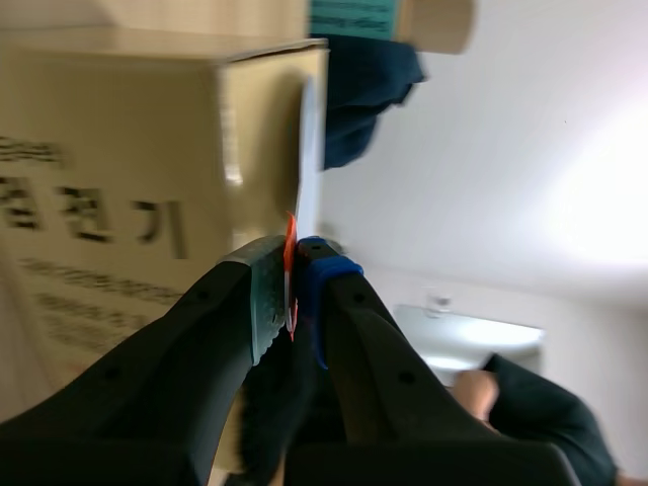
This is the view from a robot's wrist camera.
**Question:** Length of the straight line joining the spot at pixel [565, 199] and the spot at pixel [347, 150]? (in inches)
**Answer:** ~47.6 in.

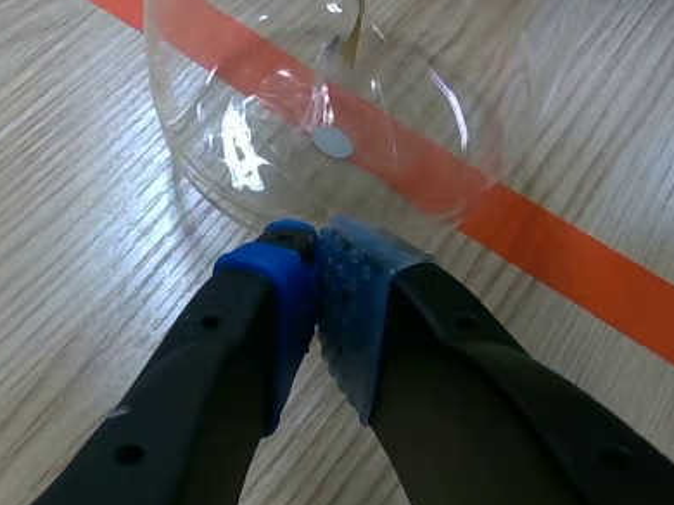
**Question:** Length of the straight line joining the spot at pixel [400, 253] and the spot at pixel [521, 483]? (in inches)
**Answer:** ~1.7 in.

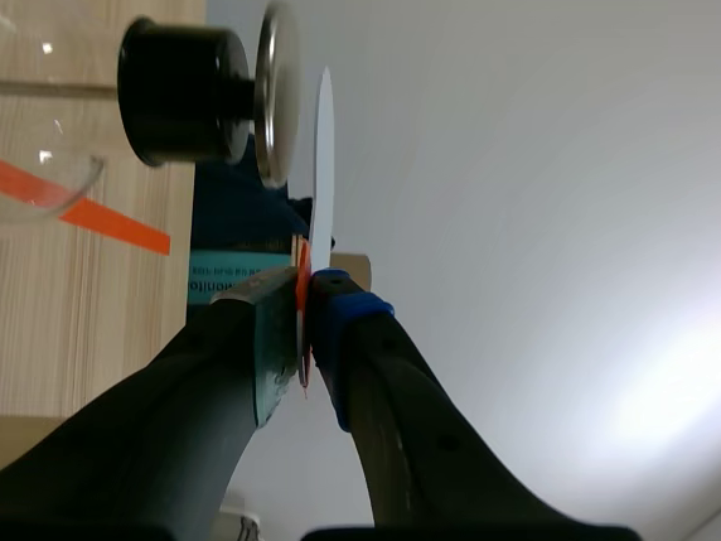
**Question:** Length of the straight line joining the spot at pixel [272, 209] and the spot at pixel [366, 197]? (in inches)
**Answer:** ~19.8 in.

